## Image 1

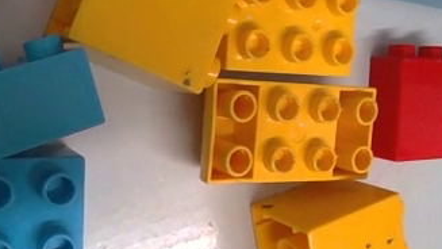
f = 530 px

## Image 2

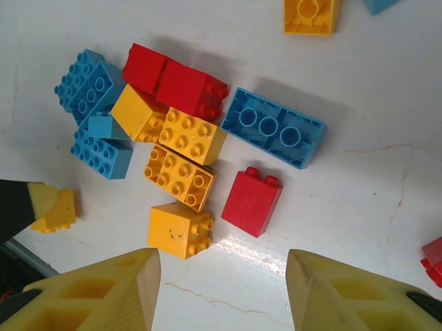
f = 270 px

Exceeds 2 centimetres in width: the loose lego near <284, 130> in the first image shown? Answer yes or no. yes
